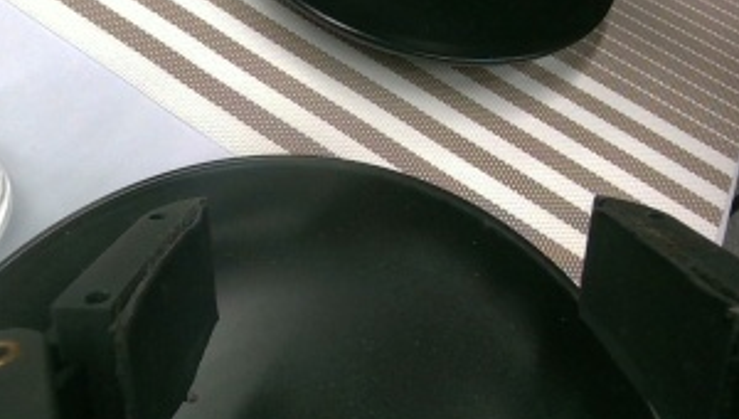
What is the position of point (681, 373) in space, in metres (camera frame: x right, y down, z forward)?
(0.044, 0.023, 0.078)

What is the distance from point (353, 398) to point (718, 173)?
0.705 ft

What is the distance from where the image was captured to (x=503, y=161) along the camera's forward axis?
240 millimetres

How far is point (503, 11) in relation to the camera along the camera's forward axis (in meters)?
0.27

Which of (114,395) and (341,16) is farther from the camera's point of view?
(341,16)

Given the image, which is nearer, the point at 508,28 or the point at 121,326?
the point at 121,326

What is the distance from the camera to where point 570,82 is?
27.3cm

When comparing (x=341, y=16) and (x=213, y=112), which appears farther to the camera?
(x=341, y=16)

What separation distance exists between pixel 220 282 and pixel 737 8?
35.3cm

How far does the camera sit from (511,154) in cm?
24.3

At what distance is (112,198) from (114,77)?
8.6 centimetres

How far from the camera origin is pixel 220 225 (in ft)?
0.55

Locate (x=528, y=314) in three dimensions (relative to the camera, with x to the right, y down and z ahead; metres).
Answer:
(0.051, 0.034, 0.175)

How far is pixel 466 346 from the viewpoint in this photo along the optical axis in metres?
0.17

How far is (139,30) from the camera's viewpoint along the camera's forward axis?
231mm

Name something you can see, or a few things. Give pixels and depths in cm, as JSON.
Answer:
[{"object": "striped mat", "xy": [511, 134], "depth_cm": 24.8}]

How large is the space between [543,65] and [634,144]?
0.06 m

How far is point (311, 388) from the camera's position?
0.16 meters
